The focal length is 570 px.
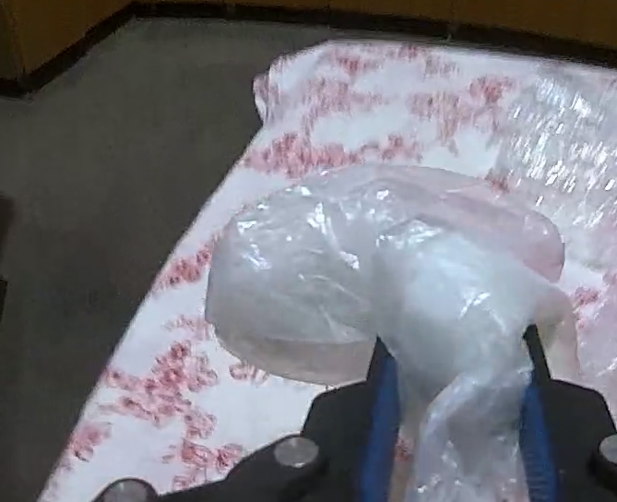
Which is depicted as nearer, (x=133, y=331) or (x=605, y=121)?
(x=133, y=331)

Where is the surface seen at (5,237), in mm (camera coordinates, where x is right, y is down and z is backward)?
(-657, -15, -1087)

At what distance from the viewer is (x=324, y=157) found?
328mm

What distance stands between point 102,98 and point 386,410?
156.4 cm

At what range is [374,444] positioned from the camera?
8.8 cm

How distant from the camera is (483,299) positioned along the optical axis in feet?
0.352

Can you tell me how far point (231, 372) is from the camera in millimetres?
226

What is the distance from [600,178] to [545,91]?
98 millimetres

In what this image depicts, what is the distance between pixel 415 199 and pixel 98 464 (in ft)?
0.518

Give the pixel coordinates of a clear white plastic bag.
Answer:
(371, 269)

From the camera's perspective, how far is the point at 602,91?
35.6cm

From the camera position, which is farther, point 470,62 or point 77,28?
point 77,28

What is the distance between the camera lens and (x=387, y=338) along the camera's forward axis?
117mm

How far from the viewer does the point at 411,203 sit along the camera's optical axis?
0.436 feet

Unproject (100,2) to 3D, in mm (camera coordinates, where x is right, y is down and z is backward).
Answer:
(-744, -789, -1686)

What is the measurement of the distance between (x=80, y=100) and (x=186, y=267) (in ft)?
4.665

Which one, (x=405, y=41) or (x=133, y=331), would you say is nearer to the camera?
(x=133, y=331)

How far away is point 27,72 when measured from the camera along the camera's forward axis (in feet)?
4.904
